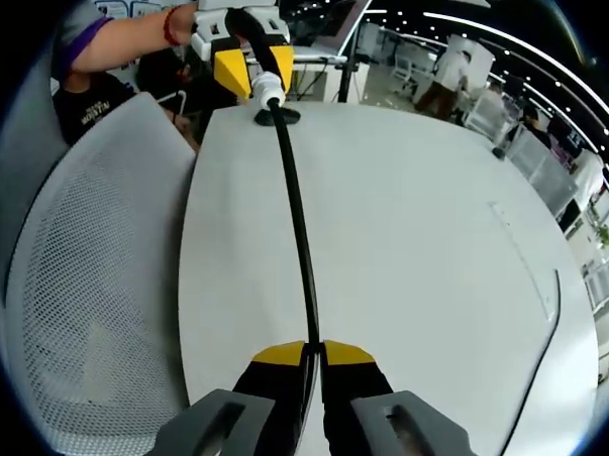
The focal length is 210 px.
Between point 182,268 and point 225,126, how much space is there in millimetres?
347

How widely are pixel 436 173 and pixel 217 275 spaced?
43.6 centimetres

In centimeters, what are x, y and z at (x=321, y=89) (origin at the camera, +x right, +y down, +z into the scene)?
(16.1, -133.1, 173.8)

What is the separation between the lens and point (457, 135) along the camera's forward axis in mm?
584

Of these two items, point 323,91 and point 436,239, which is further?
point 323,91

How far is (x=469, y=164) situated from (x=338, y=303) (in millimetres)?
545

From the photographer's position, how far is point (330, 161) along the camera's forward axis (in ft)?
1.143

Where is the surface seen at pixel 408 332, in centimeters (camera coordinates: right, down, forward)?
(10.7, 10.6, 18.3)

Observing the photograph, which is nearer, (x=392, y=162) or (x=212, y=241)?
(x=212, y=241)

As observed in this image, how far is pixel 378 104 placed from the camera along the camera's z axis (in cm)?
286.5

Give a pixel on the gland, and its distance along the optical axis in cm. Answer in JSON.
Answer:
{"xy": [267, 87], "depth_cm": 11.7}

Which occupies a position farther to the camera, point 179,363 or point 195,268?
point 195,268

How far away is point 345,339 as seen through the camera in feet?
0.585

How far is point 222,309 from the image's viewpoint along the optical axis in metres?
0.186

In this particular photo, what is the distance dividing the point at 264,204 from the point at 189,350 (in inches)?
7.71

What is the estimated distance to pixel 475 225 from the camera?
293mm

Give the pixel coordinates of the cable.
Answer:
(297,220)

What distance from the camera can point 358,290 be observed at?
211 millimetres

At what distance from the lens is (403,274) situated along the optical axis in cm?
22.5
